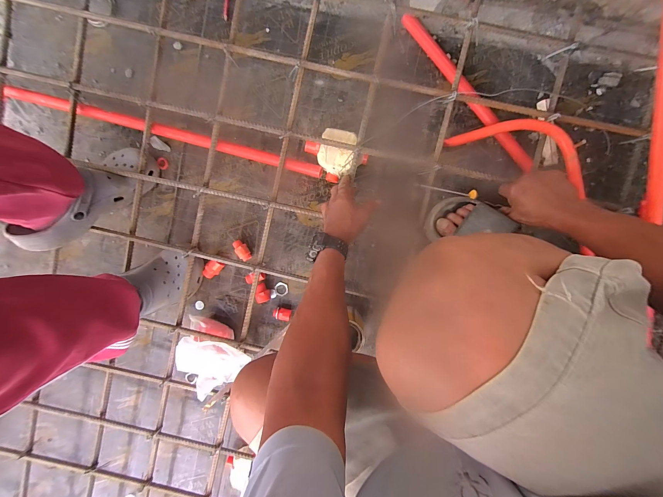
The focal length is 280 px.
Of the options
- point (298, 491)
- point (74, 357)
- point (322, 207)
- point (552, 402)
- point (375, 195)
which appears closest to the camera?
point (552, 402)

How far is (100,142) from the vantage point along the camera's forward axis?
2.241ft

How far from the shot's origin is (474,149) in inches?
24.31

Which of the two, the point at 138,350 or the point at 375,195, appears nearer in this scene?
the point at 375,195

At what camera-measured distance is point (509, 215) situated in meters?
0.532

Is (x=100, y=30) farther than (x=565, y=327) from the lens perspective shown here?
Yes

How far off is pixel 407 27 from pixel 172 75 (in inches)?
21.30

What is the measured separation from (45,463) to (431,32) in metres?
1.415

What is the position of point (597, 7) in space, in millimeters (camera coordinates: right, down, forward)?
(501, -455, 527)

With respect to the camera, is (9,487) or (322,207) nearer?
(322,207)

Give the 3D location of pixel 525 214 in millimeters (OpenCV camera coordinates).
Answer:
(333, -58, 480)

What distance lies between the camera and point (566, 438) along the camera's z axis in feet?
0.517

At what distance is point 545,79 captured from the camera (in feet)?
1.938

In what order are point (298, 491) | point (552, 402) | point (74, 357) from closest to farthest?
point (552, 402) < point (298, 491) < point (74, 357)

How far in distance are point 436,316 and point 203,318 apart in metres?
0.638

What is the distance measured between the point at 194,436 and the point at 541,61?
1180 mm

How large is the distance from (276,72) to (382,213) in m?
0.400

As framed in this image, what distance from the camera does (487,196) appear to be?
2.067ft

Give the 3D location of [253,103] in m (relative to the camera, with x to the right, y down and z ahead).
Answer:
(-0.176, -0.328, 0.632)

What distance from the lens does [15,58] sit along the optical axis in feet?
2.234

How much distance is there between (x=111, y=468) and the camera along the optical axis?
2.380 feet

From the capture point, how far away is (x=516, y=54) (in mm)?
593

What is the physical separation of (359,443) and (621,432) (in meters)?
0.282
